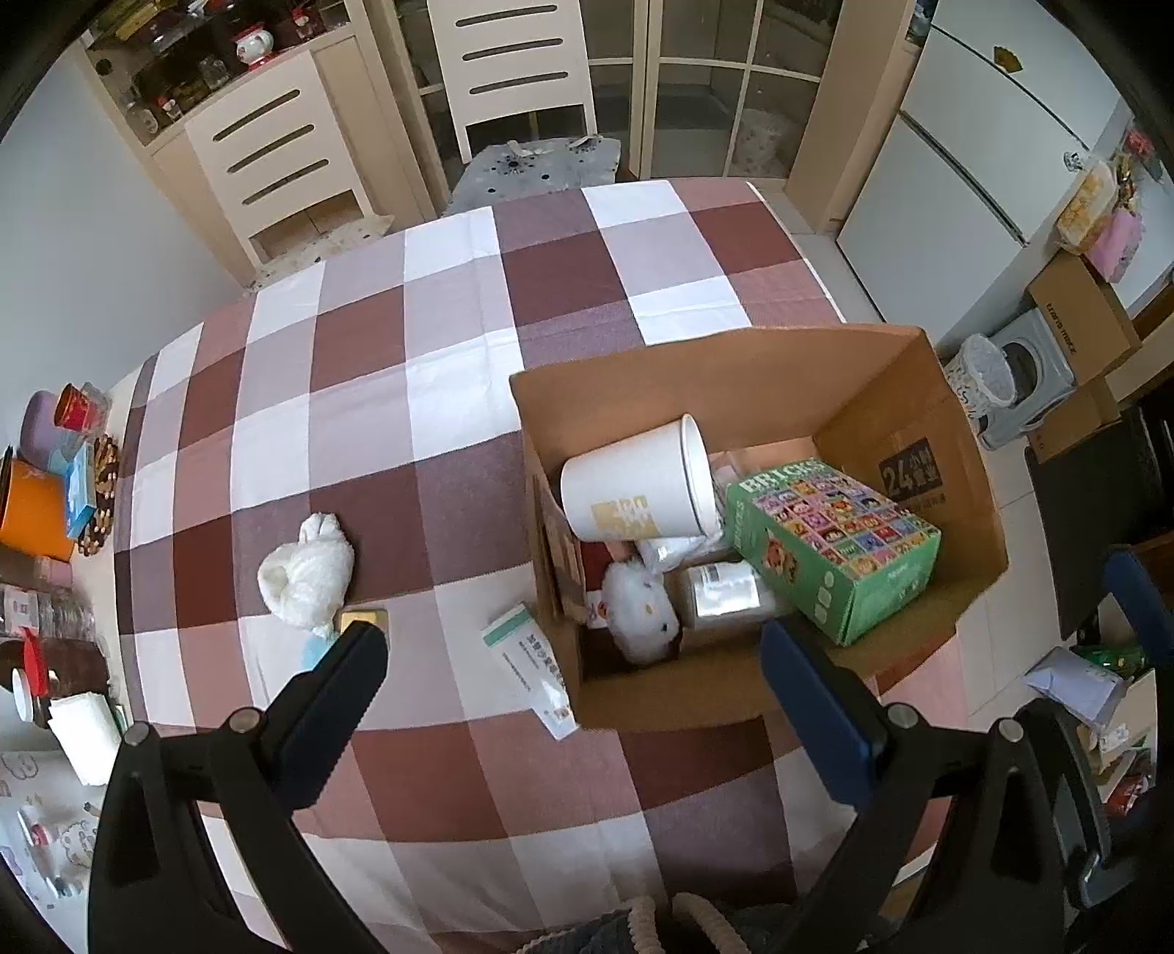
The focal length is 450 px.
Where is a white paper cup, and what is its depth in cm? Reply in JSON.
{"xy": [646, 485], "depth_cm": 22.9}
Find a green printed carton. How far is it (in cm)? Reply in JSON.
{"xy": [833, 544], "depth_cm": 20.7}
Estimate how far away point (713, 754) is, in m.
0.269
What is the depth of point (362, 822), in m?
0.259
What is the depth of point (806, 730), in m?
0.079
